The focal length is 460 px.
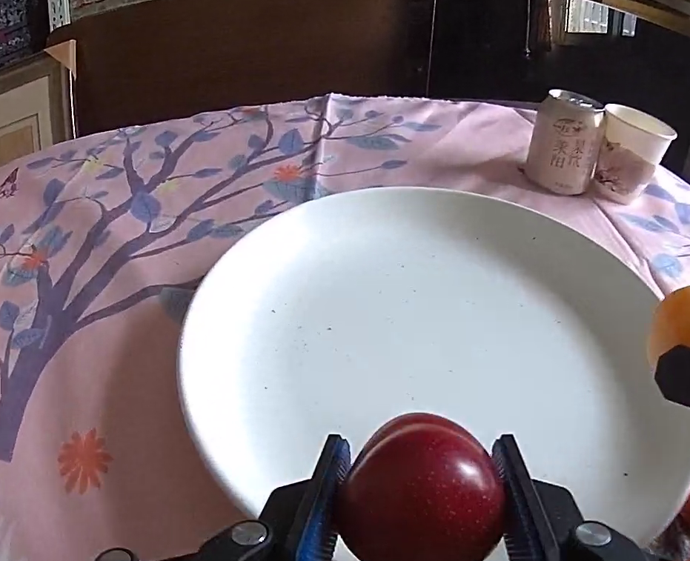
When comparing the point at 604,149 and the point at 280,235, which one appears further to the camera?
the point at 604,149

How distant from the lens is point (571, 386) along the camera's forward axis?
0.21 meters

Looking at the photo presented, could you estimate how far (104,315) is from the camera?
0.839 ft

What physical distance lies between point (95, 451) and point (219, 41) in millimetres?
1017

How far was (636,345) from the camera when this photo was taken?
0.705 ft

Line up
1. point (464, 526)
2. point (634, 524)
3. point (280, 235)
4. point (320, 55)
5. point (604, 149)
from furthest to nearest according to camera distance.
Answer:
point (320, 55) → point (604, 149) → point (280, 235) → point (634, 524) → point (464, 526)

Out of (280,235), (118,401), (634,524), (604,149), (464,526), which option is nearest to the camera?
(464,526)

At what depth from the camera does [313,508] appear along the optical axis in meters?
0.08

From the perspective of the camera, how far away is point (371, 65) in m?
1.05

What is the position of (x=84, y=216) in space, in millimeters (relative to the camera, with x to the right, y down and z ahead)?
(-228, -61, 347)

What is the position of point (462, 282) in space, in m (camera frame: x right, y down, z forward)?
(0.071, 0.001, 0.271)

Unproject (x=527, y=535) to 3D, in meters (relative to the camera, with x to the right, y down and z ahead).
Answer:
(0.033, 0.048, 0.071)

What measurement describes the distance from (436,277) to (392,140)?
223mm

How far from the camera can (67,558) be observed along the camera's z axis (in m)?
0.14

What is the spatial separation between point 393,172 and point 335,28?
30.73 inches

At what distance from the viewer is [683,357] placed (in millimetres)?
111

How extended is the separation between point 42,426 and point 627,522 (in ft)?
0.91

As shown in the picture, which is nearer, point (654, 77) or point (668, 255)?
point (668, 255)

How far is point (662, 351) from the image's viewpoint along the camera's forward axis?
128 mm

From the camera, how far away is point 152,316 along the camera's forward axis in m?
0.25

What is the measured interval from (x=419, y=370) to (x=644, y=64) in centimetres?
134.6

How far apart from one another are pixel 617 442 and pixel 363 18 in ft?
3.53

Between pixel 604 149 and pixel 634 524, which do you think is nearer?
pixel 634 524
